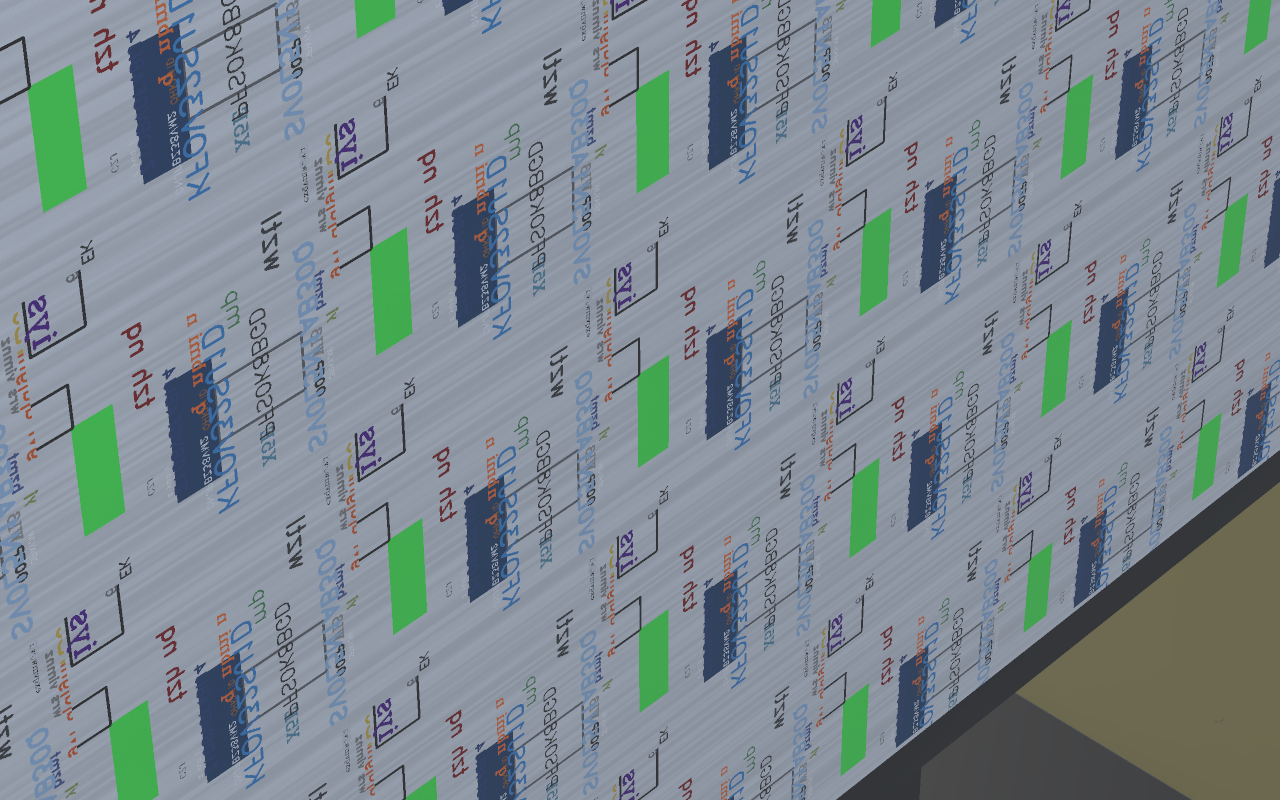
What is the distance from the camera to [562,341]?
59.4 centimetres

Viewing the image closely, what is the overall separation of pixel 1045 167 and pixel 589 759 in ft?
0.447

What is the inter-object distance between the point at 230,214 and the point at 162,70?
30 mm

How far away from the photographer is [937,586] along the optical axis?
724 millimetres

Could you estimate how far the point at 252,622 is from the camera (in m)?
0.566

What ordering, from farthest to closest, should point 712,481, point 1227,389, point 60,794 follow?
1. point 1227,389
2. point 712,481
3. point 60,794

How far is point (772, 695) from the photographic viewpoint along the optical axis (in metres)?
0.695

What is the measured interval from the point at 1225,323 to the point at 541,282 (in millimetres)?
228

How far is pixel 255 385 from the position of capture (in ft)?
1.776

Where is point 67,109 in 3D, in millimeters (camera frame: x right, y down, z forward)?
(-74, -38, 487)

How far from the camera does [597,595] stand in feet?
2.082

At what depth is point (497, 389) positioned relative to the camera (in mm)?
586

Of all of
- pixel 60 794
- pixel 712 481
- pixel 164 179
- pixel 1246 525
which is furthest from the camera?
pixel 1246 525

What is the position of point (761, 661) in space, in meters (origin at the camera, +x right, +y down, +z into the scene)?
(0.022, 0.048, 0.686)

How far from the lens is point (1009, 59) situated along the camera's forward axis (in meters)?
0.657

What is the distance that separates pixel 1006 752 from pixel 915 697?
12.9cm

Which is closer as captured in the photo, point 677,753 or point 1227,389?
point 677,753

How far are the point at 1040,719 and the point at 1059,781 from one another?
0.067 feet

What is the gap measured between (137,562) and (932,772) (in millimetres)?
352

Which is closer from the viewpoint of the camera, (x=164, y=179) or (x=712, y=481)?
(x=164, y=179)

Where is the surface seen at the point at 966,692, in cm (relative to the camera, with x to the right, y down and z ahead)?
(6.5, 5.8, 75.3)

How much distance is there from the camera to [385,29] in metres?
0.528

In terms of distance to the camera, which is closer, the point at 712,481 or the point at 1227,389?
the point at 712,481
